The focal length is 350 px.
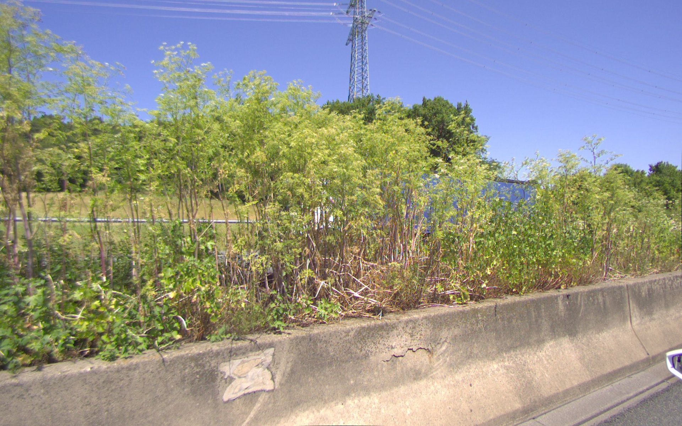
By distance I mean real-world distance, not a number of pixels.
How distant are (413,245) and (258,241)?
2087mm

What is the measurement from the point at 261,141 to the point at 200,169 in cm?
58

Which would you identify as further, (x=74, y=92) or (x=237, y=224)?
(x=237, y=224)

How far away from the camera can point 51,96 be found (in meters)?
1.81

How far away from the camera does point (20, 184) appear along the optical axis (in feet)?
6.60

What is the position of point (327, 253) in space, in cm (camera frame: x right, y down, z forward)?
(-14, 32, 310)

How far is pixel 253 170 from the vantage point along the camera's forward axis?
2.58 meters

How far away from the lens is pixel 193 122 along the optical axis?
2.15m

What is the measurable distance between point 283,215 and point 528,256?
8.44 ft

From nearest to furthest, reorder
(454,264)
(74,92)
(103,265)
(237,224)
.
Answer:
(74,92) → (237,224) → (103,265) → (454,264)

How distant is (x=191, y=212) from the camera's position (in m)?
2.25

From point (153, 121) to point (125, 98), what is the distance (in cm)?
19

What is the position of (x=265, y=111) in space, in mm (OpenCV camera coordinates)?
(-668, -859, 2999)

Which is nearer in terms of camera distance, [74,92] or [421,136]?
[74,92]

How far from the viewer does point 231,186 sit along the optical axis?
7.97 feet

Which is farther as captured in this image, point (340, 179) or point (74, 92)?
point (340, 179)

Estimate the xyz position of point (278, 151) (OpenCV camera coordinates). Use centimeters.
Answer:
(-44, -41, 234)

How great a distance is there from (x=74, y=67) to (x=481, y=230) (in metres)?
3.03

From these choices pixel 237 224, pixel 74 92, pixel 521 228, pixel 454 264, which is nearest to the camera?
pixel 74 92

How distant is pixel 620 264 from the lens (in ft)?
15.2

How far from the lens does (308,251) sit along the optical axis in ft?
9.14

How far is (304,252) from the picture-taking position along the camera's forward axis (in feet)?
8.75

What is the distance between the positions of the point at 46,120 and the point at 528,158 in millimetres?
5796
